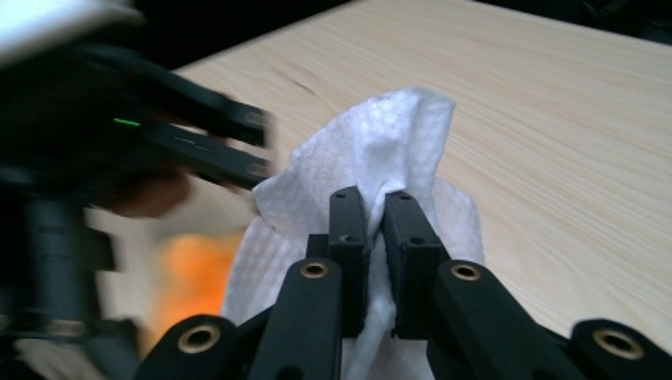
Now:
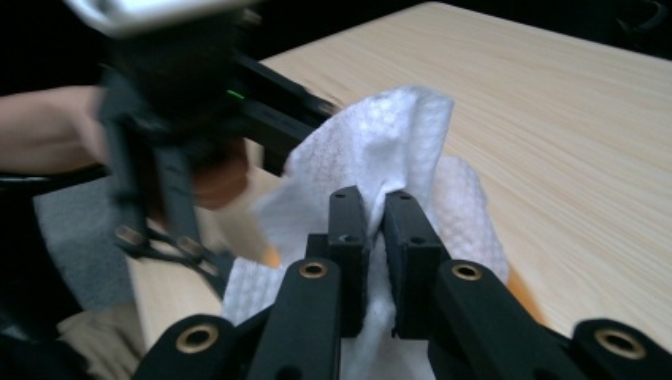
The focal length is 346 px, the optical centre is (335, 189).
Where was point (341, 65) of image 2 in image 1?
[310, 53]
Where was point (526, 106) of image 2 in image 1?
[499, 88]
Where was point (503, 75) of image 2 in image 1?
[474, 57]
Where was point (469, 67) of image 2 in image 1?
[441, 50]
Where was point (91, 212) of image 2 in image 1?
hidden
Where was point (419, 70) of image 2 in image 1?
[389, 55]
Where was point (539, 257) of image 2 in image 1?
[516, 241]
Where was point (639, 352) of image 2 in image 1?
on the gripper
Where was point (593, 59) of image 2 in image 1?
[562, 38]
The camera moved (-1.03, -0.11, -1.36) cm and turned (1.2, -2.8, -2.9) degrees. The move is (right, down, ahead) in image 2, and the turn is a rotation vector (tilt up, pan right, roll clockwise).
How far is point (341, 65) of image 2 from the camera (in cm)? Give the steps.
Same point in image 1: (310, 53)
Lens distortion: small
Corrected for the turn = (310, 53) rotated by (-1.2, 2.8, 2.9) degrees = (334, 61)
Parallax in x = 334 - 341 = -7 px, too small to triangulate
Depth by eye ≈ 49.5 cm
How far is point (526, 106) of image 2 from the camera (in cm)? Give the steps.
Same point in image 1: (499, 88)
Lens distortion: small
Corrected for the turn = (499, 88) rotated by (-1.2, 2.8, 2.9) degrees = (524, 102)
Parallax in y = 102 - 106 = -4 px, too small to triangulate
Depth by eye ≈ 36.7 cm
